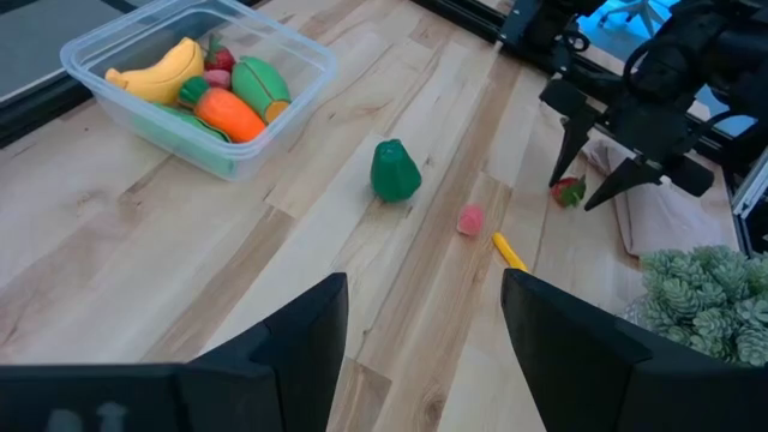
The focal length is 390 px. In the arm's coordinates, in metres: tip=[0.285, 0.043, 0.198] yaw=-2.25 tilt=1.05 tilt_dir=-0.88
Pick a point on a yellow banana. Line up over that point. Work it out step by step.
Yellow banana: pixel (157, 72)
Spot straight below the gripper: (309, 426)
Error right in the image ≈ -0.176 m
Error up in the image ≈ 0.266 m
Image right, in the arm's axes = (cos(yaw), sin(yaw)) = (cos(-2.25), sin(-2.25)) = (-0.628, -0.778)
Image up, in the arm's axes = (-sin(yaw), cos(yaw)) = (0.778, -0.628)
Move = error right × image right + error up × image up = -0.176 × (-0.628, -0.778) + 0.266 × (0.778, -0.628) = (0.317, -0.030) m
Goal = tip + move = (0.285, 0.043) + (0.317, -0.030) = (0.602, 0.013) m
Distance to move = √(0.317² + (-0.030)²) = 0.318 m
Lined up already (within 0.02 m)? 0.318 ≥ 0.02, so no
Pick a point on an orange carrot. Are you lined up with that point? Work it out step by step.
Orange carrot: pixel (225, 113)
Spot straight below the gripper: (309, 426)
Error right in the image ≈ -0.112 m
Error up in the image ≈ 0.239 m
Image right, in the arm's axes = (cos(yaw), sin(yaw)) = (cos(-2.25), sin(-2.25)) = (-0.628, -0.778)
Image up, in the arm's axes = (-sin(yaw), cos(yaw)) = (0.778, -0.628)
Move = error right × image right + error up × image up = -0.112 × (-0.628, -0.778) + 0.239 × (0.778, -0.628) = (0.256, -0.063) m
Goal = tip + move = (0.285, 0.043) + (0.256, -0.063) = (0.541, -0.020) m
Distance to move = √(0.256² + (-0.063)²) = 0.264 m
Lined up (within 0.02 m)? 0.264 ≥ 0.02, so no
